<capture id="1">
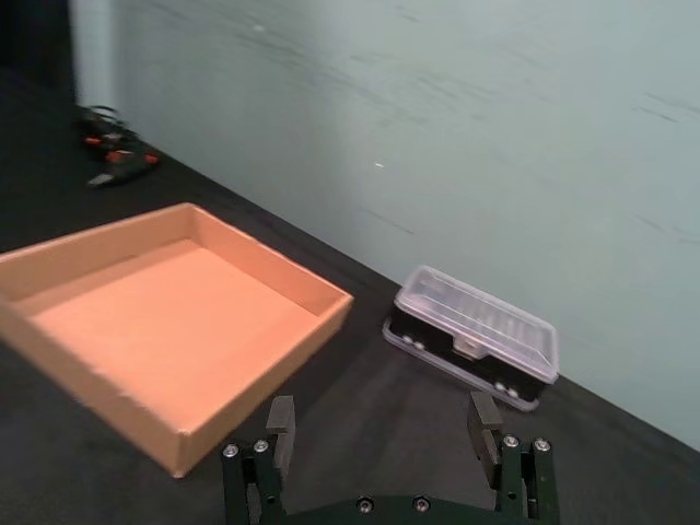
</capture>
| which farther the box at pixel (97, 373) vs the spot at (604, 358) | The spot at (604, 358). |
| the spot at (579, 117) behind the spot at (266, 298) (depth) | 183 mm. |
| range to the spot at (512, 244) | 700 mm. |
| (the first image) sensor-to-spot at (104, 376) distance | 245 mm. |
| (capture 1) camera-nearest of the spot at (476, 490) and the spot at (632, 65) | The spot at (476, 490). |
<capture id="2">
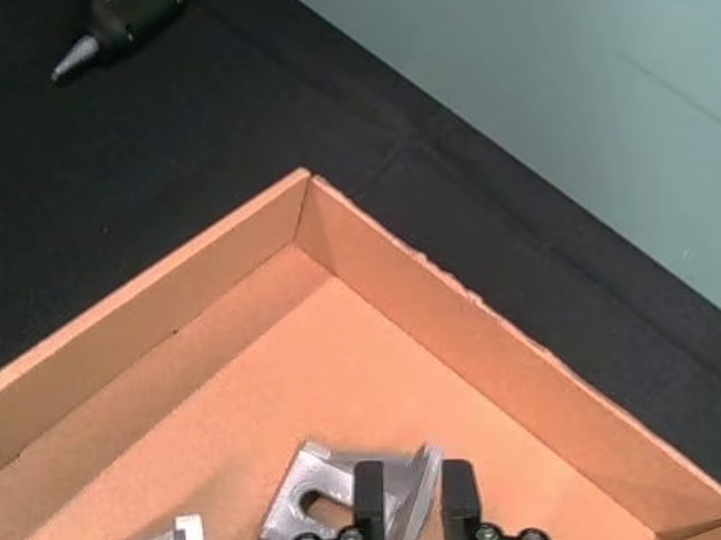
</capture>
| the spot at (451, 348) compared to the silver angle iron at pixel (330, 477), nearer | The silver angle iron at pixel (330, 477). |
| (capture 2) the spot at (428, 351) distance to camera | 261 mm. |
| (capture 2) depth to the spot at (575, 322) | 294 mm. |
